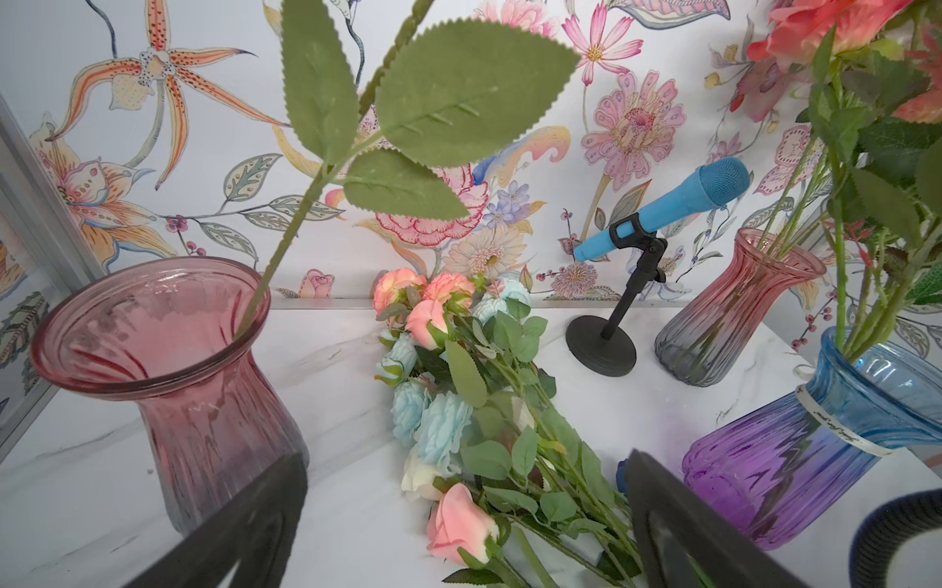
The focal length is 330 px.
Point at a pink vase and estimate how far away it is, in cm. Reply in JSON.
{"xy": [701, 341], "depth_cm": 48.4}
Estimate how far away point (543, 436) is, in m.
0.354
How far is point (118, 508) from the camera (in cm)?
28.2
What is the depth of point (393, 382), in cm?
36.3
